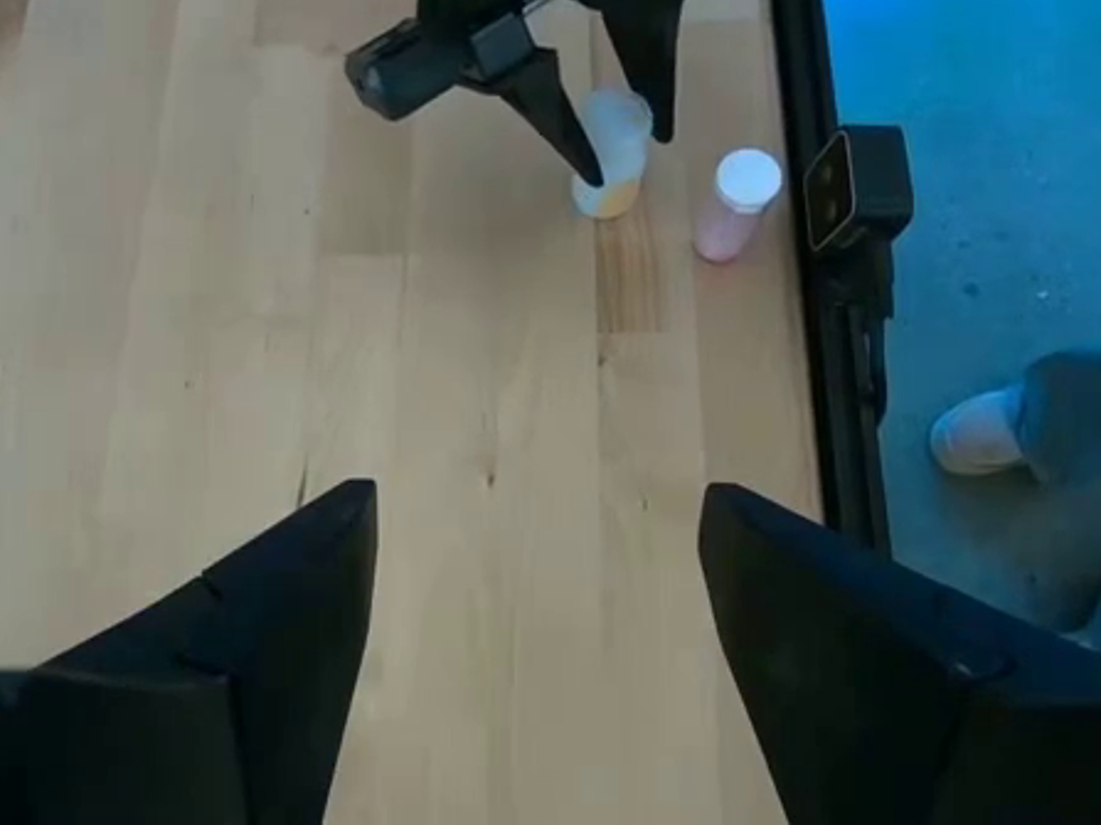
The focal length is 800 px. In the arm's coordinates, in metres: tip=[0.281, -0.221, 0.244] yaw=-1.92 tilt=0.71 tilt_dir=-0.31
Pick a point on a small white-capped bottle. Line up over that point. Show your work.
Small white-capped bottle: at (617, 119)
Where the gripper would land: (515, 637)
Offset right in the picture ≈ 0.046 m
Offset up in the picture ≈ 0.209 m
Picture right, in the arm's axes = (cos(yaw), sin(yaw)) = (cos(-1.92), sin(-1.92)) = (-0.342, -0.940)
Picture up, in the arm's axes = (-sin(yaw), cos(yaw)) = (0.940, -0.342)
Move = offset right × picture right + offset up × picture up = 0.046 × (-0.342, -0.940) + 0.209 × (0.940, -0.342) = (0.181, -0.115) m
Goal = tip + move = (0.281, -0.221) + (0.181, -0.115) = (0.462, -0.336) m
Length of the move = √(0.181² + (-0.115)²) = 0.214 m
Already lined up (within 0.02 m)? 0.214 ≥ 0.02, so no
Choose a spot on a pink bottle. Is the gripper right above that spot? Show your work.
Pink bottle: at (747, 183)
Where the gripper would land: (515, 637)
Offset right in the picture ≈ 0.099 m
Offset up in the picture ≈ 0.176 m
Picture right, in the arm's axes = (cos(yaw), sin(yaw)) = (cos(-1.92), sin(-1.92)) = (-0.342, -0.940)
Picture up, in the arm's axes = (-sin(yaw), cos(yaw)) = (0.940, -0.342)
Move = offset right × picture right + offset up × picture up = 0.099 × (-0.342, -0.940) + 0.176 × (0.940, -0.342) = (0.132, -0.153) m
Goal = tip + move = (0.281, -0.221) + (0.132, -0.153) = (0.413, -0.374) m
Length of the move = √(0.132² + (-0.153)²) = 0.202 m
Lined up (within 0.02 m)? 0.202 ≥ 0.02, so no
